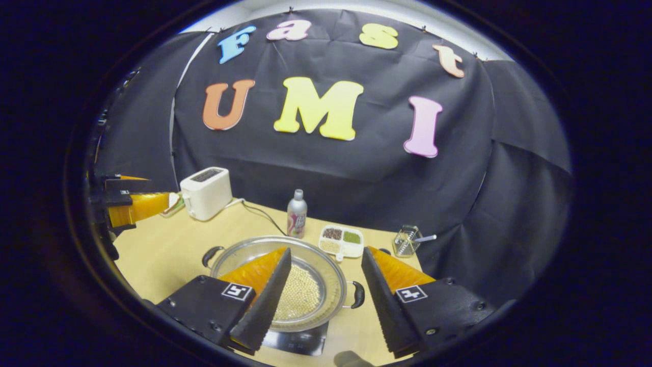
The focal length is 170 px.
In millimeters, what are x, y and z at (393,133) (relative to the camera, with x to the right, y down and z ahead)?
(264, -245, 584)

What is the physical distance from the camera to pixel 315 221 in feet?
2.21

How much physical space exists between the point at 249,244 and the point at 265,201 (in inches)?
18.49

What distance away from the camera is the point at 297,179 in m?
0.72

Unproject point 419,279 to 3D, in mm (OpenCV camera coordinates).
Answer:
(59, 66, 76)

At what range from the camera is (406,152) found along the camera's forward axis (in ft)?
1.98

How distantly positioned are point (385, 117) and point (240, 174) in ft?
2.36

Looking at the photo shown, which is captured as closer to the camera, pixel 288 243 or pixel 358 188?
pixel 288 243

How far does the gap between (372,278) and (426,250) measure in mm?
935

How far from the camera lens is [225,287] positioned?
2.38 inches

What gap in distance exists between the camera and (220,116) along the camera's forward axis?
60.3 cm

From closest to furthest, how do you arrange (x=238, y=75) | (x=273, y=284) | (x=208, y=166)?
1. (x=273, y=284)
2. (x=238, y=75)
3. (x=208, y=166)

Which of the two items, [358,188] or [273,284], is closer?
[273,284]

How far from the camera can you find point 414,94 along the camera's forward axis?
1.648 ft

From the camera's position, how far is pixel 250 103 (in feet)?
1.91

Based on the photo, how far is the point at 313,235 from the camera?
0.58 m

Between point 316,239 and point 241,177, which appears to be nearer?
point 316,239

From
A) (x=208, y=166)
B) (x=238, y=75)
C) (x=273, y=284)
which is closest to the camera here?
(x=273, y=284)

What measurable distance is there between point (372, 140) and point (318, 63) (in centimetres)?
45.3

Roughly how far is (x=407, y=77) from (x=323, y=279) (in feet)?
2.76

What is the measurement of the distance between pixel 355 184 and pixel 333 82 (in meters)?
0.50

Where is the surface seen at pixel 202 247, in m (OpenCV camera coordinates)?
(-0.412, 0.225, 0.392)

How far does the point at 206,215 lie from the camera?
504 mm
